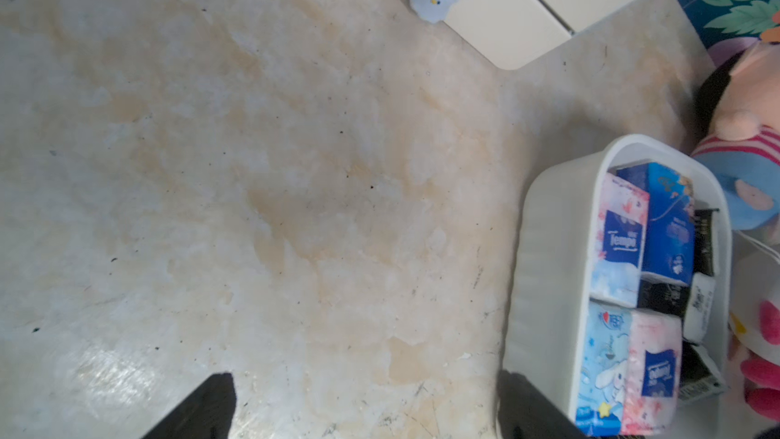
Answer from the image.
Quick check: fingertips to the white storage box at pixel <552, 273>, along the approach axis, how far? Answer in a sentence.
Looking down the gripper's axis, the fingertips are behind the white storage box at pixel <552, 273> by 9.5 cm.
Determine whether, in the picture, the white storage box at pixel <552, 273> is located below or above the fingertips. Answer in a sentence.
The white storage box at pixel <552, 273> appears above the fingertips in the picture.
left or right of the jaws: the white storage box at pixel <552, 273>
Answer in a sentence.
To bring the tool in line with the white storage box at pixel <552, 273>, nudge it right.
